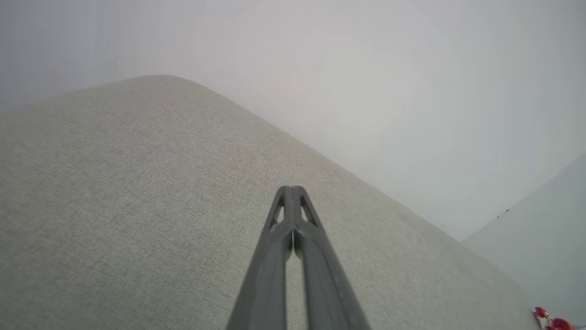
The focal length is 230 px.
Estimate depth: the surface at column 237, row 257.

about 20.6 cm

From this vantage point, how far off is the surface at column 279, row 40?

about 57.6 cm

What is the depth value of the surface at column 294, row 123?

about 67.3 cm

Compute the depth of the surface at column 523, row 61 in camera coordinates.

about 51.2 cm

If I'm looking through this camera, how far away is the surface at column 54, row 284?

about 13.6 cm

Please estimate how far the surface at column 523, row 61 lies from the surface at column 54, row 284.

about 86.1 cm

Would you say the surface at column 384, row 276 or the surface at column 376, row 178 is farther from the camera?

the surface at column 376, row 178

